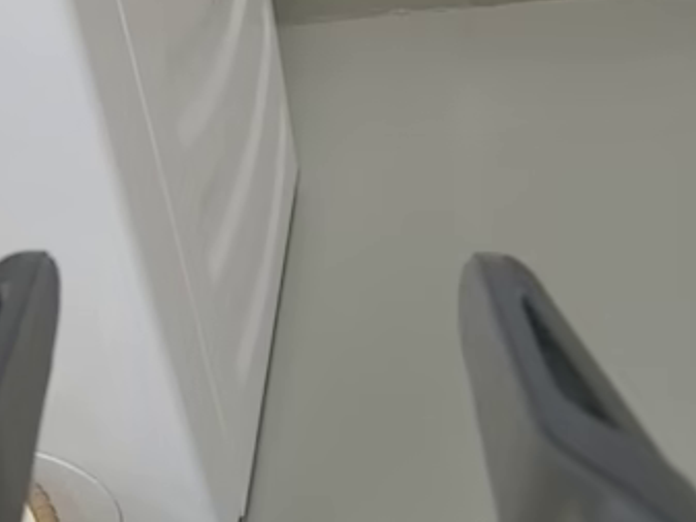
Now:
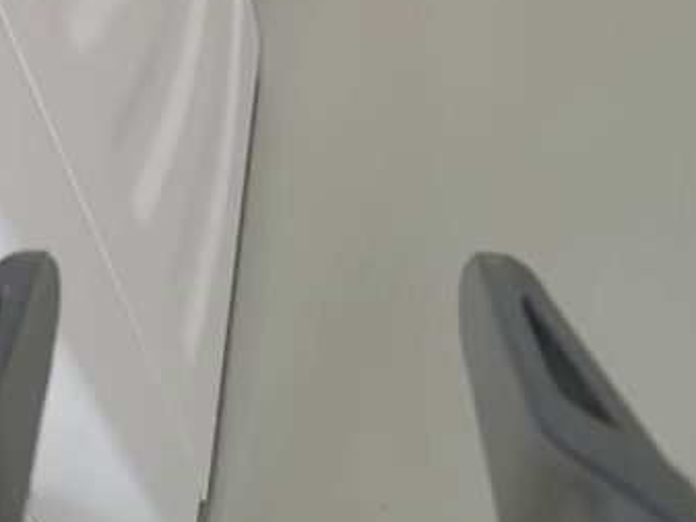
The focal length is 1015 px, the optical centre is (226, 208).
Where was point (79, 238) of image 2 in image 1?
[176, 278]
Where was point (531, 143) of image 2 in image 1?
[520, 260]
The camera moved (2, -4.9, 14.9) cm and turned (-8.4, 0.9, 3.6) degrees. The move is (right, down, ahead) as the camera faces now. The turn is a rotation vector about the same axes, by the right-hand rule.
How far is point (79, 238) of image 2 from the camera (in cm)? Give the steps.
Match in image 1: (176, 278)
Lens distortion: small
Without the rotation = (176, 278) rotated by (8.4, -0.9, -3.6) degrees = (160, 133)
Disparity in y = 133 - 238 = -105 px
Pixels from centre = 133 - 208 = -75 px
Depth = (focal length × move down - pixels from centre × move ahead) / disparity = (1015 × (-4.9) - (-75) × 14.9) / (-105) = (-4973.5 - (-1117.5)) / (-105) = -3856 / (-105) = 36.7 cm
